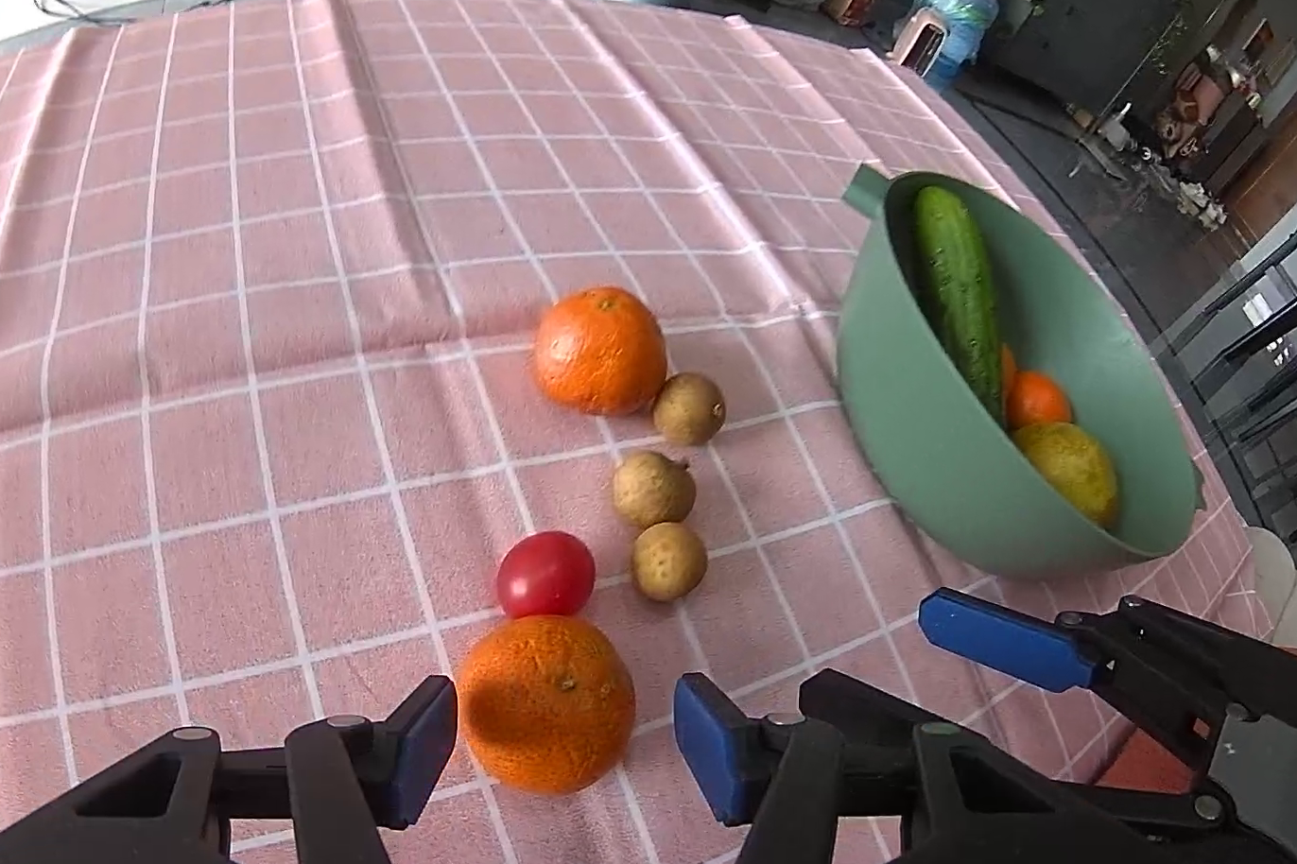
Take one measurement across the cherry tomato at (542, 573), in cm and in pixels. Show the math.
Real size ≈ 2.8 cm
Edge pixels: (495, 576), (595, 571)
Apparent size = √((595 − 495)² + (576 − 571)²) = 100 px
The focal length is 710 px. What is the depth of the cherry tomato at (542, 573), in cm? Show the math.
Depth = focal length × real size / apparent size = 710 × 2.8 / 100 = 19.9 cm
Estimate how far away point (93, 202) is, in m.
0.237
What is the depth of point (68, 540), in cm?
18.0
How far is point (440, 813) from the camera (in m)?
0.178
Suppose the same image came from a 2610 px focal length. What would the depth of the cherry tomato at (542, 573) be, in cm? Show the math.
Depth = focal length × real size / apparent size = 2610 × 2.8 / 100 = 73.1 cm
